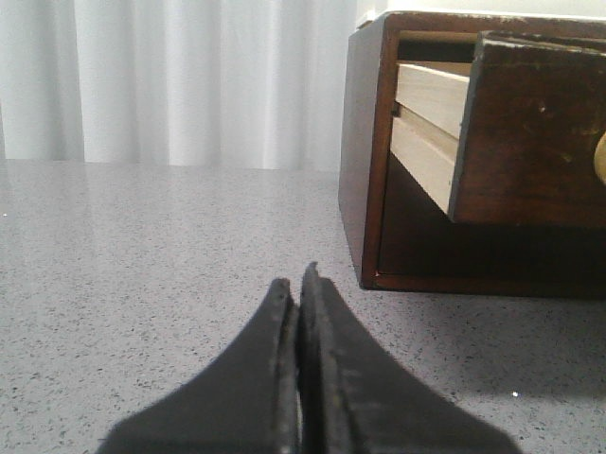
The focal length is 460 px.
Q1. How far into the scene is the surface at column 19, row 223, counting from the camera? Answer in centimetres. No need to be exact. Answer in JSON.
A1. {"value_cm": 49}

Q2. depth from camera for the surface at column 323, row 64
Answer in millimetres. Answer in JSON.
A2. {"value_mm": 737}

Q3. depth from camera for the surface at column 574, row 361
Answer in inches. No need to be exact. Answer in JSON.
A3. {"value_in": 12}

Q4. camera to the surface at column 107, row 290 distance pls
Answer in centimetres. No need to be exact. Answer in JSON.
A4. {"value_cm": 36}

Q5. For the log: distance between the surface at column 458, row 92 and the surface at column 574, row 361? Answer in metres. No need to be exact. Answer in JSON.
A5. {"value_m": 0.20}

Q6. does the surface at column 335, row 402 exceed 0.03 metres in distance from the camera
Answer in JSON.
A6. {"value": true}

